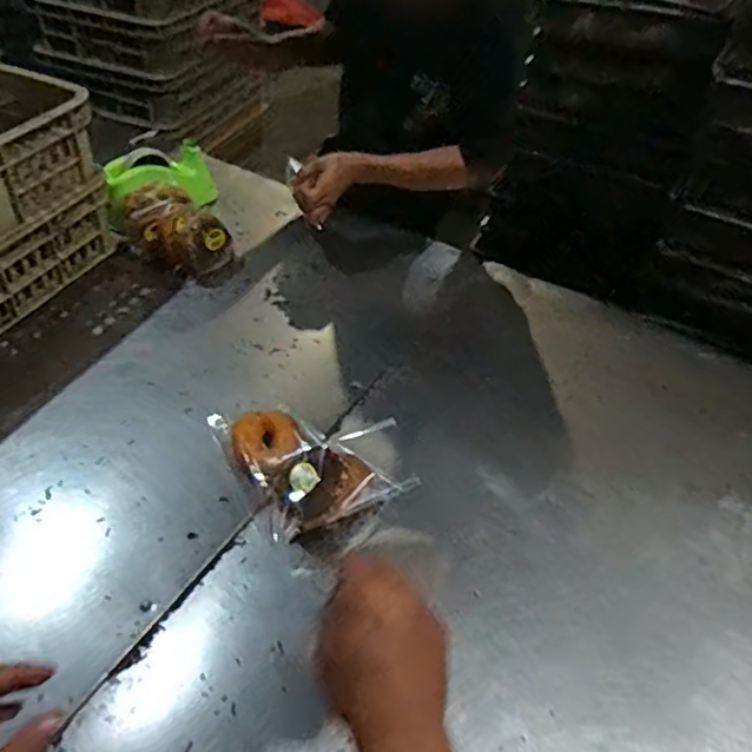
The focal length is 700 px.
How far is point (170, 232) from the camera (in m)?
1.140
